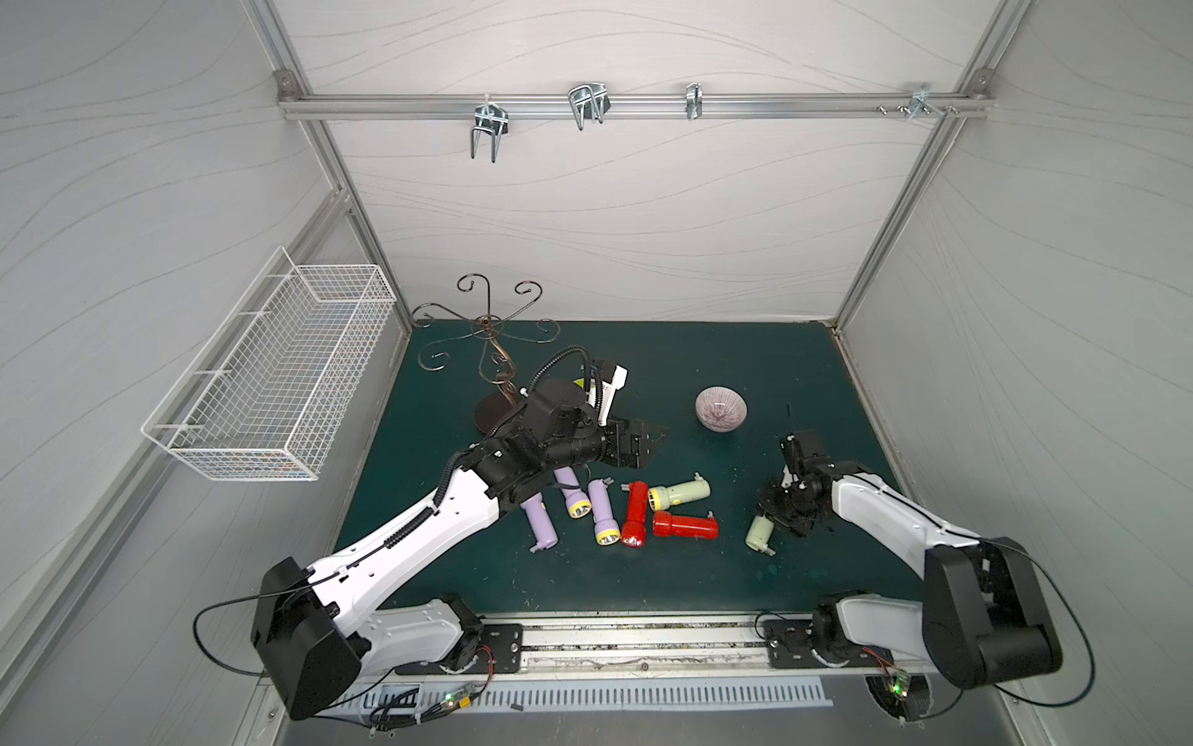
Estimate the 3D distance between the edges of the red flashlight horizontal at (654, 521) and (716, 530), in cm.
11.6
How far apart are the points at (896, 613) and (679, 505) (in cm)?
40.7
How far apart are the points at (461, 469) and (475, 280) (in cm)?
43.1
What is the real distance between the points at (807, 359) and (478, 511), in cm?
97.1
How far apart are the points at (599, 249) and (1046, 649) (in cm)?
97.3
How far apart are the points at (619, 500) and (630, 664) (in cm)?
27.7
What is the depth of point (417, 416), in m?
1.03
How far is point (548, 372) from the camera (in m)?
0.54
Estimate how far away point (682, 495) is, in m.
0.91
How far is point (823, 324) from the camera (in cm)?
126.2
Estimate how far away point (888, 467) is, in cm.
97.9
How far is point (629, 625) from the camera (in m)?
0.78
